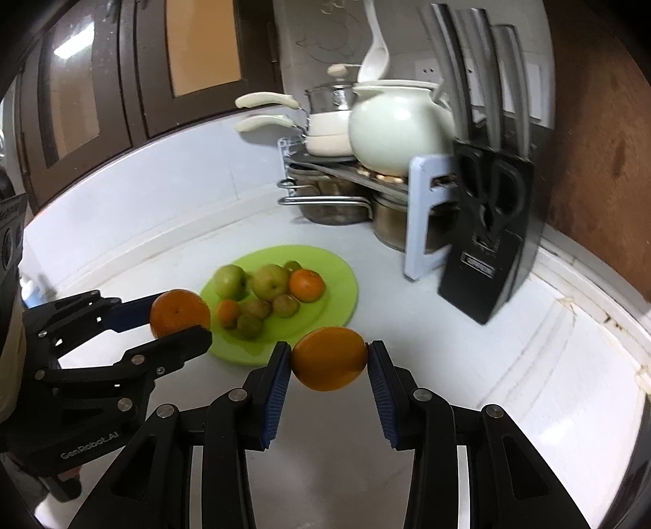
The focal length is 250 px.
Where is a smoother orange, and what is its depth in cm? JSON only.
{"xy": [329, 358], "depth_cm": 11.1}
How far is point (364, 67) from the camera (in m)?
0.315
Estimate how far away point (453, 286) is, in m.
0.282
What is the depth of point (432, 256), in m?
0.323
